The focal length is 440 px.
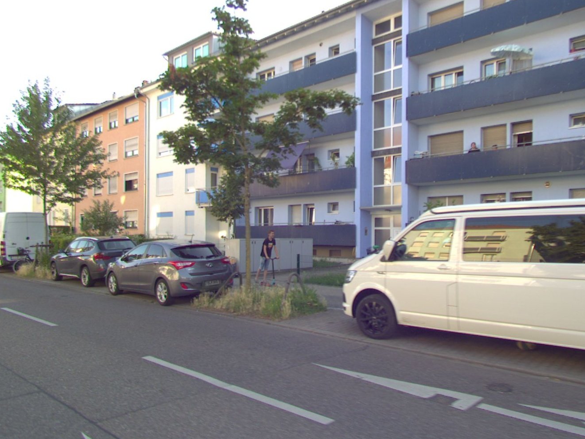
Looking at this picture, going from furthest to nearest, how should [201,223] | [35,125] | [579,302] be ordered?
[201,223]
[35,125]
[579,302]

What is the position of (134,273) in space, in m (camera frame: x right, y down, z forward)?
(-3.92, 1.29, 11.10)

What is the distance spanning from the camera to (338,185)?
22.0m

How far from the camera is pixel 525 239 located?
214 inches

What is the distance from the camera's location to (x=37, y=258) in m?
18.0

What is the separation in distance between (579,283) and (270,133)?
611 centimetres

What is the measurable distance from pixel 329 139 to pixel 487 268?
61.2ft

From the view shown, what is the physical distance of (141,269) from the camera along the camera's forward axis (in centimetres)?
1094

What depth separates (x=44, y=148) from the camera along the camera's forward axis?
17490 mm

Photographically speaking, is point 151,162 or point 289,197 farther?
point 151,162

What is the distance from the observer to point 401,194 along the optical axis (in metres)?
19.7

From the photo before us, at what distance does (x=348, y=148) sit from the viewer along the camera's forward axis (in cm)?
2303

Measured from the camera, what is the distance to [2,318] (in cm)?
804

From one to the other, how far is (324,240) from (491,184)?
832 centimetres

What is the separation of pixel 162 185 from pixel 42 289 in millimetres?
20541

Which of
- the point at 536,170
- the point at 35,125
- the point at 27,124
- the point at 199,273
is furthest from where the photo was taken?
the point at 27,124

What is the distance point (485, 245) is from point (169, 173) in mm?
29470

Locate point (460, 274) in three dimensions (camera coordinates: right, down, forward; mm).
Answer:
(2268, 717, 5879)

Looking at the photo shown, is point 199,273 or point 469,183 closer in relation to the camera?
point 199,273

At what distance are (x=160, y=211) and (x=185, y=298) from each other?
23.5 m

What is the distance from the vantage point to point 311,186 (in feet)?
76.3

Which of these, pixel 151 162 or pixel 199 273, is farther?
pixel 151 162

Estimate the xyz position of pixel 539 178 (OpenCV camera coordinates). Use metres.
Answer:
(9.53, -1.54, 16.83)
